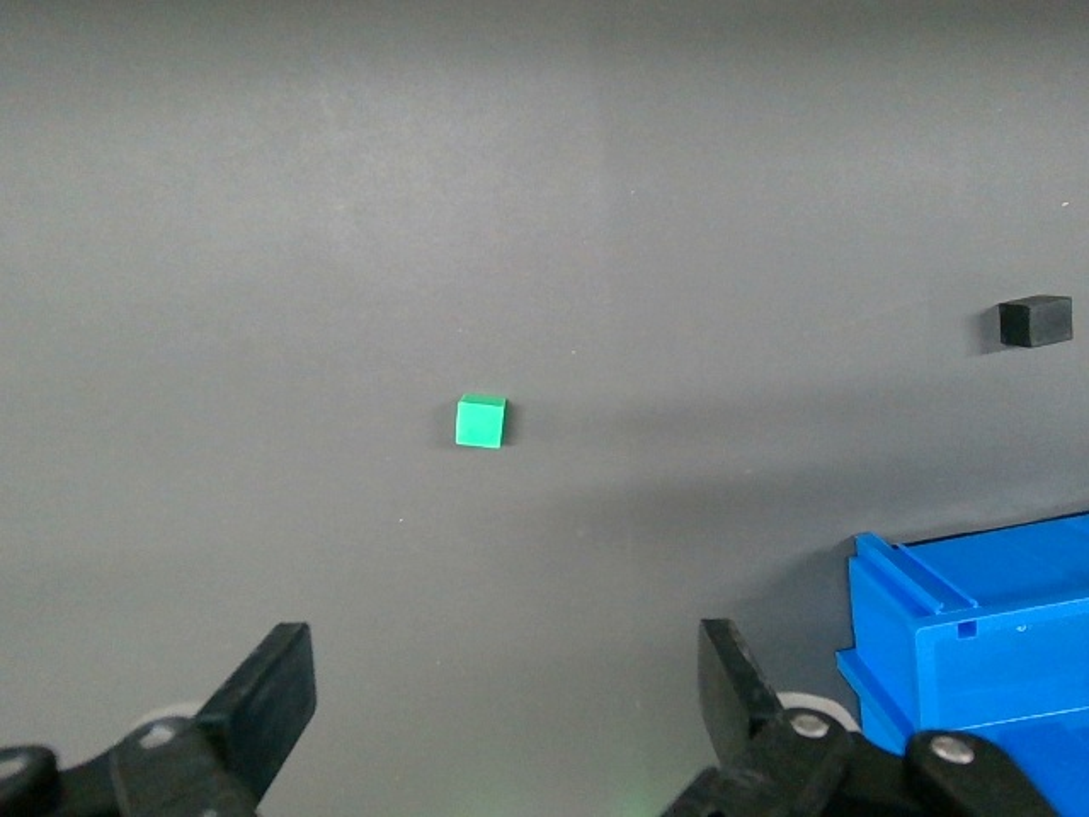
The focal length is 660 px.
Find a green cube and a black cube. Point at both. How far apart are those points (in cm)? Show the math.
Green cube: pixel (484, 422), depth: about 54.3 cm
Black cube: pixel (1033, 320), depth: about 53.1 cm
Offset across the image: about 45.5 cm
Depth offset = 54.3 - 53.1 = 1.2 cm
Total distance = sqrt(offset across the image^2 + depth offset^2) = sqrt(45.5^2 + 1.2^2) = 45.5 cm
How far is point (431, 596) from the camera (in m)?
0.60
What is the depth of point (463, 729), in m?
0.63
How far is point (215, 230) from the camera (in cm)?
53.0
